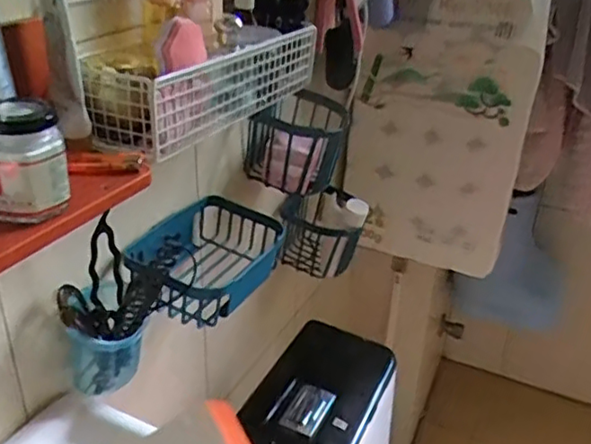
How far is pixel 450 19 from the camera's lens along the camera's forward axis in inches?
40.62

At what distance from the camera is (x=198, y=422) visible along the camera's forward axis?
1.624ft

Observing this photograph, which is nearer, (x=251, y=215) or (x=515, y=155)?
(x=251, y=215)

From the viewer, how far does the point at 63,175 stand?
410 millimetres

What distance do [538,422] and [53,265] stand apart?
4.867 ft

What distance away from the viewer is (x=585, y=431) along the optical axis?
165.9 cm

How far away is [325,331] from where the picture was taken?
977 mm

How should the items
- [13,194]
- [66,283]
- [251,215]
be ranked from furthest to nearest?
[251,215], [66,283], [13,194]

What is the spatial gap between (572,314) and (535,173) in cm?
48.3

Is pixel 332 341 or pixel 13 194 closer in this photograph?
pixel 13 194

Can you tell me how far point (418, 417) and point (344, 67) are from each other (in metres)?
1.07

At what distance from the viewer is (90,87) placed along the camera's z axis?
0.52 metres

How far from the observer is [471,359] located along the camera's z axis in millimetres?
1795

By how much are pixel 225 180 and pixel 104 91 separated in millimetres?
337

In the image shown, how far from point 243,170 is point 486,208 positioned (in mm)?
490

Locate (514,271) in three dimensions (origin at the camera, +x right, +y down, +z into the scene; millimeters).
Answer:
(510, 116, 1474)

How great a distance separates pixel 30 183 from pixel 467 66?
2.700 ft

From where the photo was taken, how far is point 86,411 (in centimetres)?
62.4

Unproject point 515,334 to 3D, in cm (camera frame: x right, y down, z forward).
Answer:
(56.3, 28.9, 162.2)

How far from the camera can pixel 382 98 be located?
1108 mm

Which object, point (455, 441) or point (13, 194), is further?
point (455, 441)

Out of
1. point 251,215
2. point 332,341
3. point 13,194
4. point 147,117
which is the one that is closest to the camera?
point 13,194

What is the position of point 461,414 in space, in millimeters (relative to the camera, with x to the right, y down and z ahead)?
(450, 523, 1717)
